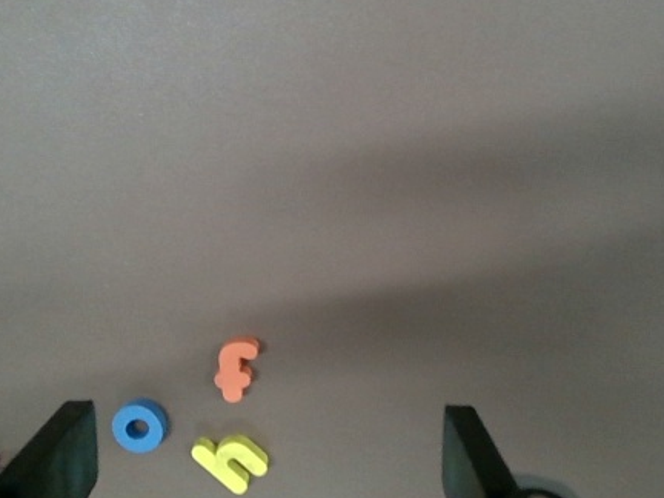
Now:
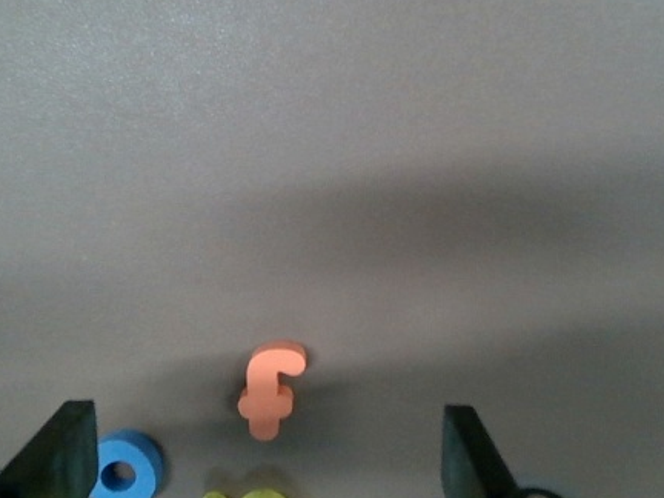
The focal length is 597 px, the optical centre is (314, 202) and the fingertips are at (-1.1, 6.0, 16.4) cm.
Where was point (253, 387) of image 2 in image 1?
[223, 368]
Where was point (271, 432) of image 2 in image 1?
[237, 397]
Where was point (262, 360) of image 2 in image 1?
[229, 349]
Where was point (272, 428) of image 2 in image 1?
[238, 394]
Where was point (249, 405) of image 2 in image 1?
[222, 379]
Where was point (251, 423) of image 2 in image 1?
[223, 391]
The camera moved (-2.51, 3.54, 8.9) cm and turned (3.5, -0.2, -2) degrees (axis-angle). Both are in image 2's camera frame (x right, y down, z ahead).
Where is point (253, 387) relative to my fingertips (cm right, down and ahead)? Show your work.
Same point in image 1: (223, 368)
Lens distortion: small
Corrected for the turn = (223, 368) rotated by (-3.5, 0.2, 2) degrees = (217, 405)
Shift in x = 217 - 253 = -36 px
Pixels from centre = 217 - 314 = -97 px
Depth = (focal length × move right - pixels from centre × move ahead) / shift = (597 × (-2.51) - (-97) × 8.9) / (-36) = (-1498.47 - (-863.3)) / (-36) = -635.17 / (-36) = 17.6 cm
Right of the camera = (x - centre x) × depth / focal length = (253 - 314) × 17.6 / 597 = -1.8 cm
Down from the camera = (y - centre y) × depth / focal length = (387 - 202) × 17.6 / 597 = 5.5 cm
Offset = (right, down, depth) - fingertips = (-1.8, 5.5, 17.6) - (-1.1, 6.0, 16.4) = (-0.7, -0.5, 1.2) cm
Between the fingers? maybe
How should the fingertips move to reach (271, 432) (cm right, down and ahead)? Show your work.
Same point in image 1: (237, 397)
Lens distortion: small
Corrected for the turn = (237, 397) rotated by (-3.5, 0.2, 2) degrees = (230, 435)
Shift in x = 230 - 271 = -41 px
Pixels from centre = 230 - 314 = -84 px
Depth = (focal length × move right - pixels from centre × move ahead) / shift = (597 × (-2.51) - (-84) × 8.9) / (-41) = (-1498.47 - (-747.6)) / (-41) = -750.87 / (-41) = 18.3 cm
Right of the camera = (x - centre x) × depth / focal length = (271 - 314) × 18.3 / 597 = -1.3 cm
Down from the camera = (y - centre y) × depth / focal length = (432 - 202) × 18.3 / 597 = 7.1 cm
Offset = (right, down, depth) - fingertips = (-1.3, 7.1, 18.3) - (-1.1, 6.0, 16.4) = (-0.2, 1.1, 1.9) cm
Between the fingers? no
